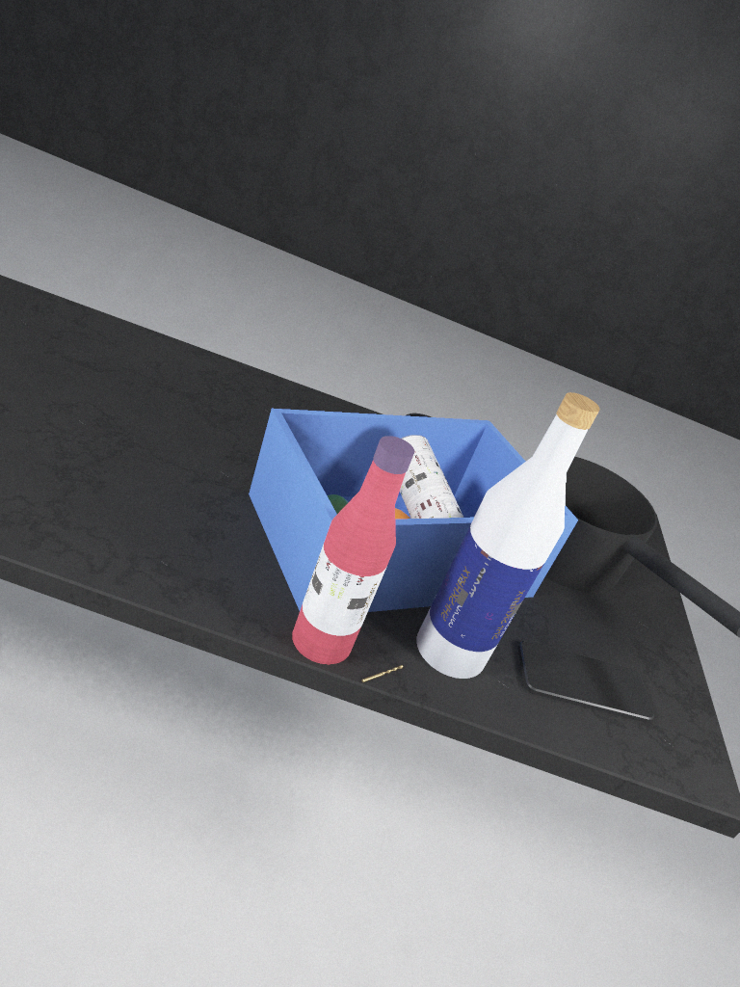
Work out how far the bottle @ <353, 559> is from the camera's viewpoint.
2.0 feet

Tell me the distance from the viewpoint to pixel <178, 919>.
4.0 feet

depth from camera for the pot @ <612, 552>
2.9 feet

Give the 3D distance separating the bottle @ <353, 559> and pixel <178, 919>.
3.1 feet

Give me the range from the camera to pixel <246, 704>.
5.3 feet

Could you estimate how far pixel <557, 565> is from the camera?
3.0 feet

